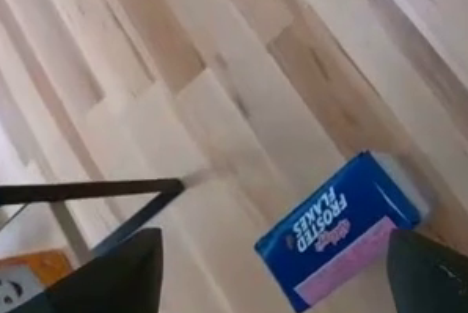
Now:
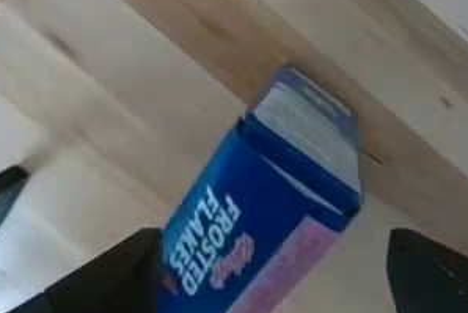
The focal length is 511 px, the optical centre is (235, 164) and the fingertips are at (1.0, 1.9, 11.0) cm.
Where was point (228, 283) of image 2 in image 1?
[326, 249]
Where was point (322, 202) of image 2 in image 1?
[398, 211]
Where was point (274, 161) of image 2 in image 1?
[375, 180]
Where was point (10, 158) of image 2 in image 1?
[174, 172]
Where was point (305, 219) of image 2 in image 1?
[384, 218]
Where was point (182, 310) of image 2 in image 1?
[291, 262]
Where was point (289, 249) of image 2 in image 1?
[369, 235]
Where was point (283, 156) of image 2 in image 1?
[381, 179]
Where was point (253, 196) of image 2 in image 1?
[357, 197]
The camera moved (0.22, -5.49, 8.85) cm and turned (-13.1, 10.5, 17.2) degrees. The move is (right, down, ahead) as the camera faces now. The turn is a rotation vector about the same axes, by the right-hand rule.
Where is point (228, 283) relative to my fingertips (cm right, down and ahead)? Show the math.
Same point in image 1: (326, 249)
Lens distortion: small
Without the rotation = (326, 249) rotated by (13.1, -10.5, -17.2) degrees = (235, 116)
Shift in y = 116 - 283 = -167 px
Pixels from centre = 116 - 164 = -48 px
Depth = (focal length · move down - pixels from centre · move ahead) / shift = (511 · (-5.49) - (-48) · 8.85) / (-167) = (-2805.39 - (-424.8)) / (-167) = -2380.59 / (-167) = 14.3 cm
Right of the camera = (x - centre x) · depth / focal length = (228 - 235) · 14.3 / 511 = -0.2 cm
Down from the camera = (y - centre y) · depth / focal length = (283 - 164) · 14.3 / 511 = 3.3 cm
Offset = (right, down, depth) - fingertips = (-0.2, 3.3, 14.3) - (1.0, 1.9, 11.0) = (-1.2, 1.4, 3.3) cm
Between the fingers? no
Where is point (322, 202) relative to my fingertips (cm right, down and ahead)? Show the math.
Same point in image 1: (398, 211)
Lens distortion: small
Without the rotation = (398, 211) rotated by (13.1, -10.5, -17.2) degrees = (291, 60)
Shift in y = 60 - 202 = -142 px
Pixels from centre = 60 - 164 = -104 px
Depth = (focal length · move down - pixels from centre · move ahead) / shift = (511 · (-5.49) - (-104) · 8.85) / (-142) = (-2805.39 - (-920.4)) / (-142) = -1884.99 / (-142) = 13.3 cm
Right of the camera = (x - centre x) · depth / focal length = (322 - 235) · 13.3 / 511 = 2.3 cm
Down from the camera = (y - centre y) · depth / focal length = (202 - 164) · 13.3 / 511 = 1.0 cm
Offset = (right, down, depth) - fingertips = (2.3, 1.0, 13.3) - (1.0, 1.9, 11.0) = (1.3, -0.9, 2.3) cm
Between the fingers? no
